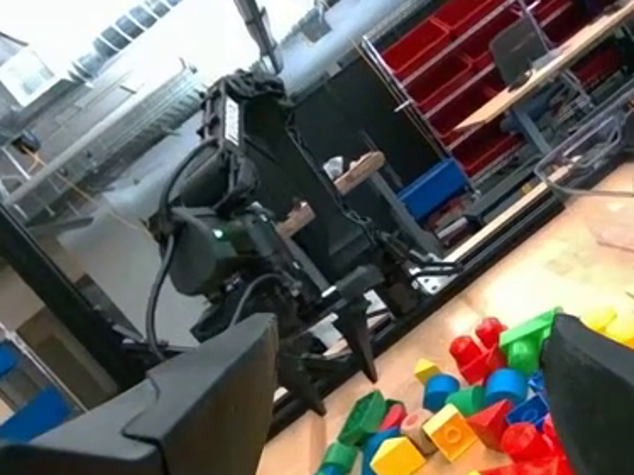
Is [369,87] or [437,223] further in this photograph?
[369,87]

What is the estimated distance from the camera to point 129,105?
4196 mm

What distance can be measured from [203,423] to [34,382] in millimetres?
4762

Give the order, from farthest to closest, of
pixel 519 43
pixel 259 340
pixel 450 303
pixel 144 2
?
pixel 144 2 > pixel 519 43 > pixel 450 303 > pixel 259 340

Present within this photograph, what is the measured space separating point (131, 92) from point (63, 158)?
688 millimetres

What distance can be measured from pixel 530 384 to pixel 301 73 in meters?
4.398

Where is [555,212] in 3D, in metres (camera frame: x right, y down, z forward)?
(0.342, -0.036, 0.755)

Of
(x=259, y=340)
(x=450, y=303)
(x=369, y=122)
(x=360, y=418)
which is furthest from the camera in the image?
(x=369, y=122)

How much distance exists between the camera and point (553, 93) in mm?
3350

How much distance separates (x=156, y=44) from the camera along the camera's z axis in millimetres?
4086

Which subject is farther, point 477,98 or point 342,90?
point 342,90

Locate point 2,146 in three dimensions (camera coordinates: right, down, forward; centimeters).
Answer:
(-207.8, -60.7, 380.9)

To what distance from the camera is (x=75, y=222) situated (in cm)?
471.3

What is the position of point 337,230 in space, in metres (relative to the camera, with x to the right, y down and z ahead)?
(0.030, -0.009, 0.753)

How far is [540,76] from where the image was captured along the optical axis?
2.860 m

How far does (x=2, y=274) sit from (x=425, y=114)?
3531 millimetres

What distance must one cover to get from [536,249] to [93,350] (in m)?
0.612

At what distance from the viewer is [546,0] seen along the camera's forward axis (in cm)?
349.1

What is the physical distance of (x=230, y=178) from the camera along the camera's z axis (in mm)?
543

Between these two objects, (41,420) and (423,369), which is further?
(41,420)

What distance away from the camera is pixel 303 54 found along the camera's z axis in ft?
15.126

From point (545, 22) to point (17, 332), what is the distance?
4499mm

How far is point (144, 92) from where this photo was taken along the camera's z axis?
4196 mm
